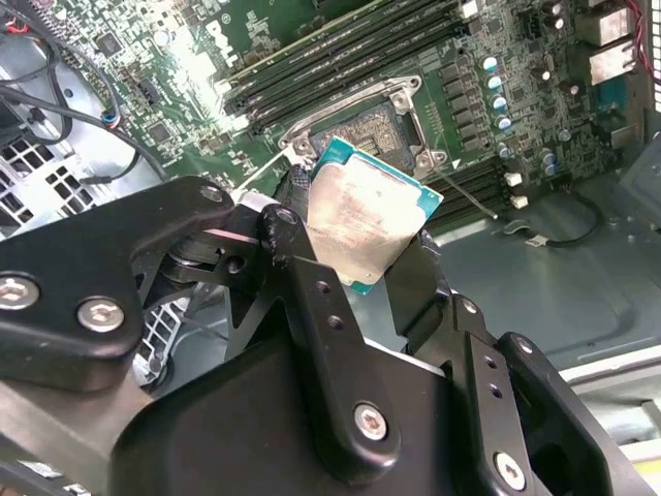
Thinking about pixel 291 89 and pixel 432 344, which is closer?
pixel 432 344

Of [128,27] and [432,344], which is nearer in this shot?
[432,344]

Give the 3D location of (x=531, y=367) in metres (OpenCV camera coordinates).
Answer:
(0.051, 0.030, 0.102)

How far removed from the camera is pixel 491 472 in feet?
0.212

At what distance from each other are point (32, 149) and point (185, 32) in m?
0.139

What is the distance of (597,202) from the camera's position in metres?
0.276

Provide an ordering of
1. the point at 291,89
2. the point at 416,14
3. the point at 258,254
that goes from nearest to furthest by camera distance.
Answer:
the point at 258,254 → the point at 416,14 → the point at 291,89

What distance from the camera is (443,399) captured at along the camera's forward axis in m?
0.086

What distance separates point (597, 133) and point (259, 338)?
28.1 cm

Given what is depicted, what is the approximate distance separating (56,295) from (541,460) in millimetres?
103

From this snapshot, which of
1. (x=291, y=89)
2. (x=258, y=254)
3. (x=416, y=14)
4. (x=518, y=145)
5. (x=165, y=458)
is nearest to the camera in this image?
(x=165, y=458)

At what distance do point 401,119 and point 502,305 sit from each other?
136mm

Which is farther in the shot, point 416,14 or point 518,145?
point 518,145

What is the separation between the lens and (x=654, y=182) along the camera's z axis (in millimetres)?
222

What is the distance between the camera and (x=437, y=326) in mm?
117

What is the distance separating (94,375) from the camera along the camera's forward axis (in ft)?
0.187

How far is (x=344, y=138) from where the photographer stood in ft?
0.910

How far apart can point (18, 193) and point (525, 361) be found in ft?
0.988

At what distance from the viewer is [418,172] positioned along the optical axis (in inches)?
11.48

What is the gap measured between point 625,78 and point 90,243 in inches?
11.55

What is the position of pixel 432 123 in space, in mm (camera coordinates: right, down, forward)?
(69, -82, 274)

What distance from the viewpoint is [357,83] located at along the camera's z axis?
0.258 metres

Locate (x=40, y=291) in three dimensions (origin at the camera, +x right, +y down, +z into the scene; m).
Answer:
(-0.041, 0.007, 0.058)
